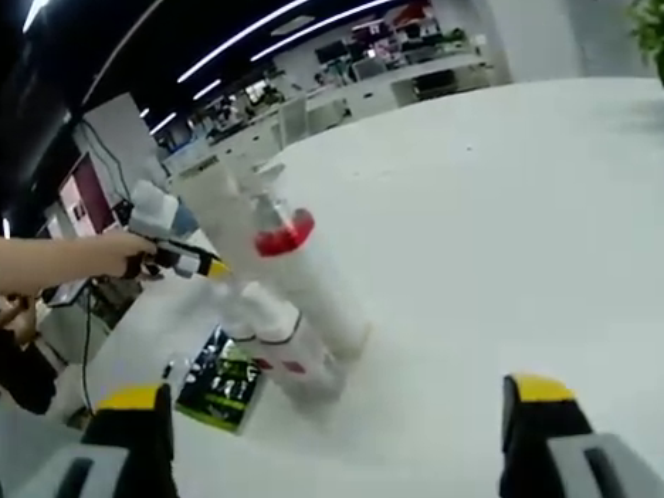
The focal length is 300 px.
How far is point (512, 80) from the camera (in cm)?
187.7
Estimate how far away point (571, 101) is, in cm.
50.9
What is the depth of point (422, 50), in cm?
285.9
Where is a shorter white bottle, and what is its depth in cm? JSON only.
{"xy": [284, 331], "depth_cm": 18.1}
